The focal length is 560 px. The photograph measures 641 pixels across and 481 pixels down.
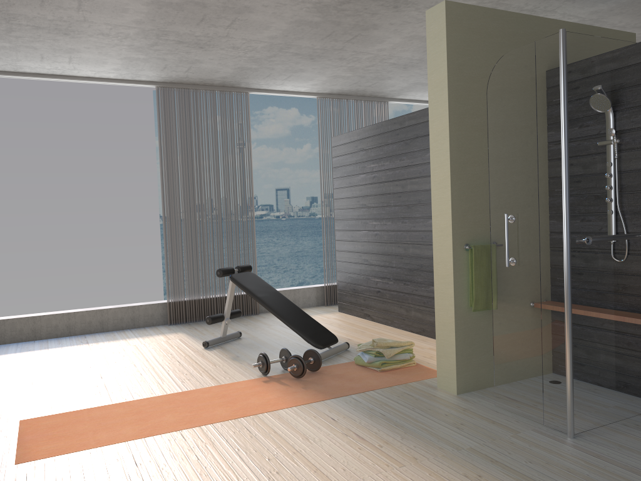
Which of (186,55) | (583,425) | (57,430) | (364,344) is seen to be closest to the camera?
(583,425)

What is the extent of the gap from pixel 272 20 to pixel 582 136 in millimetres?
2655

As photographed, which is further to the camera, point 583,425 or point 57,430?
point 57,430

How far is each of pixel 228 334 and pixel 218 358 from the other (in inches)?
26.3

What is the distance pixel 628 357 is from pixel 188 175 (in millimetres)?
4929

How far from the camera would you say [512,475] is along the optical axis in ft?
8.17

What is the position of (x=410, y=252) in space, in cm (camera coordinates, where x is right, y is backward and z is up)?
(89, -544, -11)

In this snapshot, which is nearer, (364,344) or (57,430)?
(57,430)

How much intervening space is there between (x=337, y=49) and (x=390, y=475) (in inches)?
157

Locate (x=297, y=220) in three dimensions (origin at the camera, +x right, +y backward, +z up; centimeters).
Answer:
(-153, -3616, 128)

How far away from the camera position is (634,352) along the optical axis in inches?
121

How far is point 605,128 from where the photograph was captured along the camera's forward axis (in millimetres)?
2914

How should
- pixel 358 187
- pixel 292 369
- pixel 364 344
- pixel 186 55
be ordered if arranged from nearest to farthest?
1. pixel 292 369
2. pixel 364 344
3. pixel 186 55
4. pixel 358 187

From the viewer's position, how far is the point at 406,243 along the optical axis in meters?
5.51

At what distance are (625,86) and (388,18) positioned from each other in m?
2.10

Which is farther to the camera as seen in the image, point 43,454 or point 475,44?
point 475,44

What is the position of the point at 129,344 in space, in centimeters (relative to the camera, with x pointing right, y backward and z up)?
(-189, -548, -103)

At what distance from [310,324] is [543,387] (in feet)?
7.50

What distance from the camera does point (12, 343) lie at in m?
5.76

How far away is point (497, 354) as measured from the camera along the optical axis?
3283 millimetres

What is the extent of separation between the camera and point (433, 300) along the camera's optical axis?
5.17m

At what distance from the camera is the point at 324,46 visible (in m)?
5.16

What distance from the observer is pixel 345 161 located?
6.50 m
